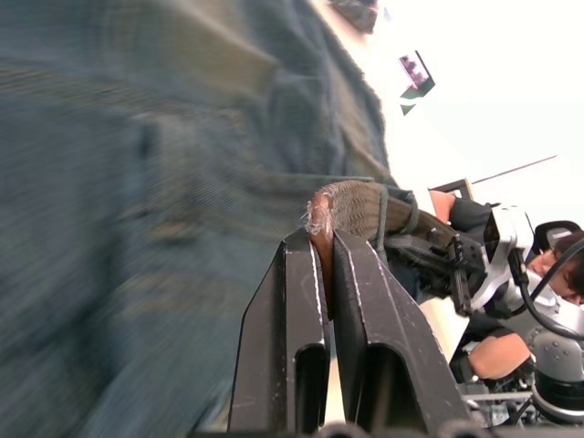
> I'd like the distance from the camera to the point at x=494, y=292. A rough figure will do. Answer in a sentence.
The point at x=494, y=292 sits 0.34 m from the camera.
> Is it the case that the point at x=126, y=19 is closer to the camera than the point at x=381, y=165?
yes
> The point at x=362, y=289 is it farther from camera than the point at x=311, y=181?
no
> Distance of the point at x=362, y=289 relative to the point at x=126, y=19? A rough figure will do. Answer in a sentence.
The direct distance between the point at x=126, y=19 and the point at x=362, y=289 works out to 0.17 m.
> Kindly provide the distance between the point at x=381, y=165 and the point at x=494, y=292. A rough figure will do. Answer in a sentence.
As the crow flies, the point at x=381, y=165 to the point at x=494, y=292 is 0.19 m.
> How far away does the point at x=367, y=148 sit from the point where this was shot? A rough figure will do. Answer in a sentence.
From the viewpoint of this photo, the point at x=367, y=148 is 0.44 m away.
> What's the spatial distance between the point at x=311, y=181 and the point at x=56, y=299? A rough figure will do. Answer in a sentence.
The segment joining the point at x=311, y=181 and the point at x=56, y=299 has a length of 0.20 m.
